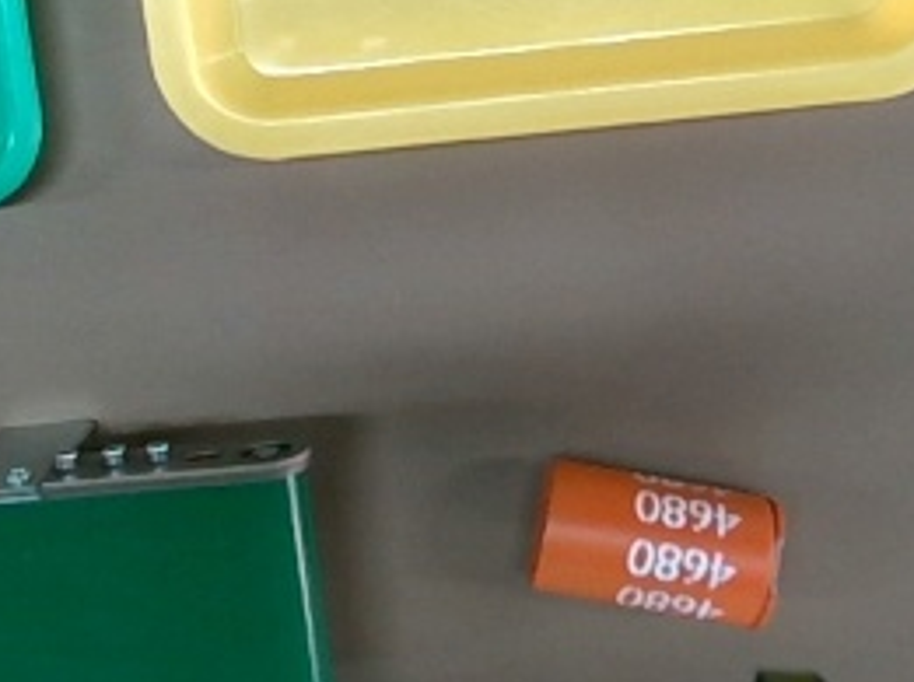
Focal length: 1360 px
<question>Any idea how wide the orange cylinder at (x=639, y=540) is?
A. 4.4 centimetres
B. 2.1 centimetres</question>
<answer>A.</answer>
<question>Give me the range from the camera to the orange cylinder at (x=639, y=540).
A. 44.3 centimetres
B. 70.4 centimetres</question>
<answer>A.</answer>
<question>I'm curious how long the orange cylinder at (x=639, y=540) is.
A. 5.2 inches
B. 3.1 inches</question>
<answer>B.</answer>
